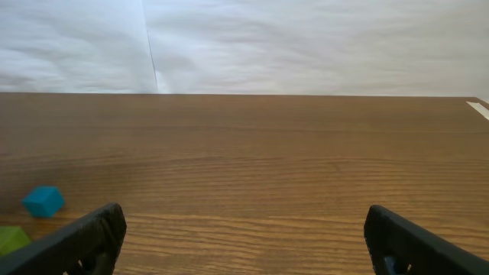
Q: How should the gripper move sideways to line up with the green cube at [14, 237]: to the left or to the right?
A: left
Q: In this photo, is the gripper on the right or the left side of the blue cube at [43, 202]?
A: right
